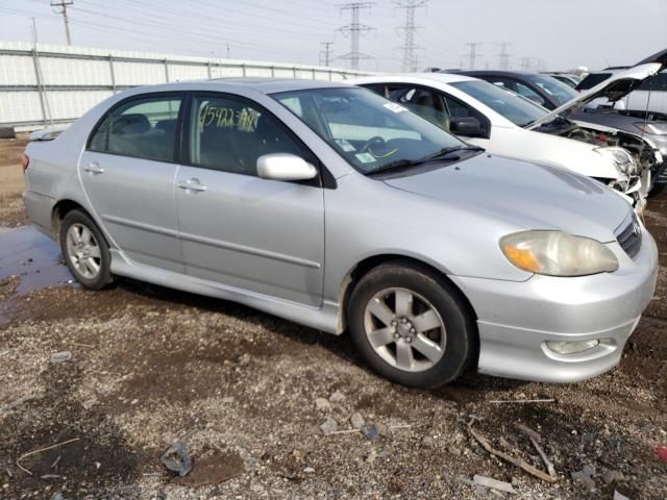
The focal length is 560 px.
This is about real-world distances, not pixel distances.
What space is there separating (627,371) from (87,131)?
409 cm

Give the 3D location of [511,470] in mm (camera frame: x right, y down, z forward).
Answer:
(772, 957, 2445)

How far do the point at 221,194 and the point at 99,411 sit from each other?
55.1 inches

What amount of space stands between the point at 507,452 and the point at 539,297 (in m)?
0.72

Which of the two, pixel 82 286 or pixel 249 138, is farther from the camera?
pixel 82 286

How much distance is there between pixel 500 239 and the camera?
2639mm

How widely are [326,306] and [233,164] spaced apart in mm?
1066

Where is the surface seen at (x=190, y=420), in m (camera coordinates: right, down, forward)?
(-0.73, 0.87, 2.87)

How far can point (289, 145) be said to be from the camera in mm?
3287

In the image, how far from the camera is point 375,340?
310 centimetres

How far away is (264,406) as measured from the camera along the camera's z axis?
2965 mm

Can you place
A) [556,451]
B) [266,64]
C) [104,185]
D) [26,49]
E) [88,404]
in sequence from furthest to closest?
[266,64], [26,49], [104,185], [88,404], [556,451]

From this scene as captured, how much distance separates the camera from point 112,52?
65.5ft

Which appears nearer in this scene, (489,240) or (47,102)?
(489,240)

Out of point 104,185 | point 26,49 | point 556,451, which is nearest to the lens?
point 556,451

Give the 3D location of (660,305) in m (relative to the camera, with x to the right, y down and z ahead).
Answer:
(2.36, 0.40, 4.07)

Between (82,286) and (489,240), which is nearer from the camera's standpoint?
(489,240)

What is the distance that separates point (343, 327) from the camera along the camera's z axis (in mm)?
3260

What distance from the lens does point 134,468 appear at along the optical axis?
8.32 ft

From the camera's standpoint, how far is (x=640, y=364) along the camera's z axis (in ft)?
10.9

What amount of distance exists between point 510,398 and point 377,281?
0.94 m

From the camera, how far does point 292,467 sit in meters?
2.51

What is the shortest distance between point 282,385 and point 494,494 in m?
1.28
